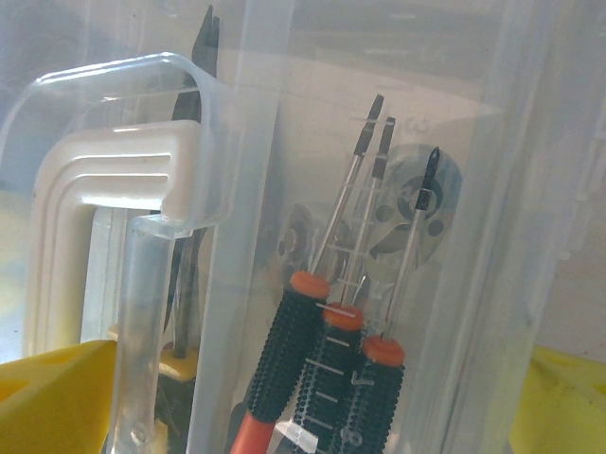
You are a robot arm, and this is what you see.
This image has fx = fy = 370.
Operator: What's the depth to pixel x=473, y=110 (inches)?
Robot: Seen from the camera, pixel x=473, y=110 lies at a depth of 6 in.
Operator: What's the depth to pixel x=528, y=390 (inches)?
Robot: Seen from the camera, pixel x=528, y=390 lies at a depth of 3 in.
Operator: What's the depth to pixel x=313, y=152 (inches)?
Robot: Seen from the camera, pixel x=313, y=152 lies at a depth of 7 in.
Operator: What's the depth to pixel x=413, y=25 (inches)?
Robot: Seen from the camera, pixel x=413, y=25 lies at a depth of 7 in.
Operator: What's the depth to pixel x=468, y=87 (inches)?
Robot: Seen from the camera, pixel x=468, y=87 lies at a depth of 6 in.
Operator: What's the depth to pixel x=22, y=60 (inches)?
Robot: Seen from the camera, pixel x=22, y=60 lies at a depth of 11 in.
